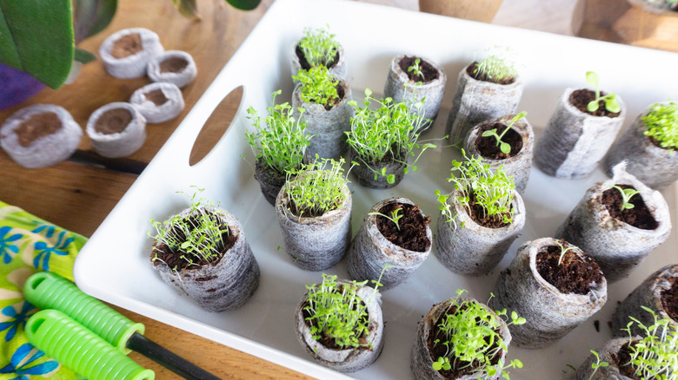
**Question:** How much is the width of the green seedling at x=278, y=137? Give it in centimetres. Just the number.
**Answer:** 4.3

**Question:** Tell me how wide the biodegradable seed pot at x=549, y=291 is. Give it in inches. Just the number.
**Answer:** 1.8

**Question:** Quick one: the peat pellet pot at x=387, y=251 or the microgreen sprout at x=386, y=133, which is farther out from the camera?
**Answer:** microgreen sprout

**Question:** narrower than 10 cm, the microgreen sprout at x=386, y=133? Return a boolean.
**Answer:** True

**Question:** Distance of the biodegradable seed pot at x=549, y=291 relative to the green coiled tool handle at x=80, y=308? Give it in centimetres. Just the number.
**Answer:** 21.4

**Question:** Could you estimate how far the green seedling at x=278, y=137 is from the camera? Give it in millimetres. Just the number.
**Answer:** 247

